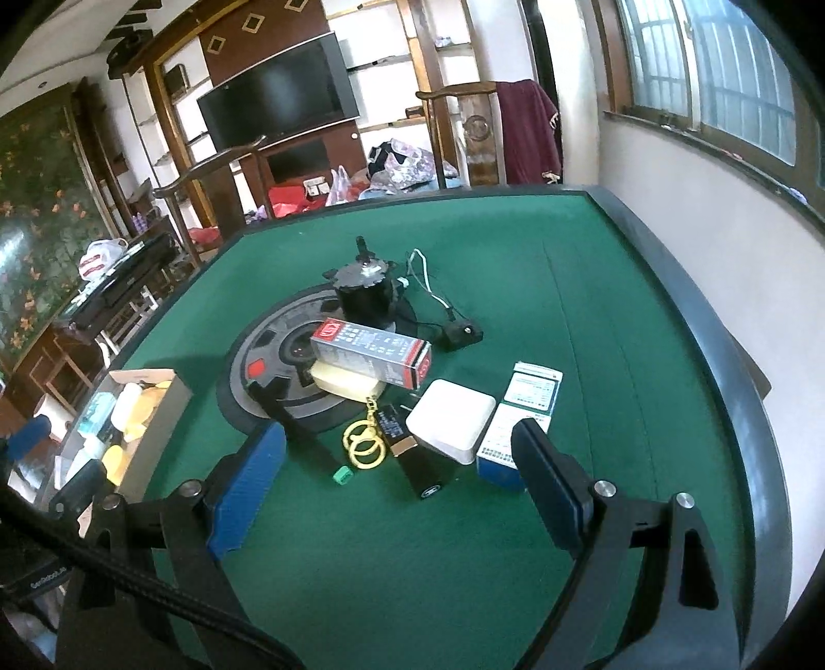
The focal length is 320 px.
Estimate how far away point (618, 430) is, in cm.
18.1
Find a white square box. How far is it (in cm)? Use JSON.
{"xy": [450, 420], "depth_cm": 20.0}
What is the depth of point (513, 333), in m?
0.276
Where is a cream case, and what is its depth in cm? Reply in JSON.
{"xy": [351, 386], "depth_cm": 24.8}
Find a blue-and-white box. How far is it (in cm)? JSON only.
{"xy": [501, 442], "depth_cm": 16.7}
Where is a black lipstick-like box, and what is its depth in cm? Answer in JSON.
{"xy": [415, 456], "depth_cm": 19.7}
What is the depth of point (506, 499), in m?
0.173
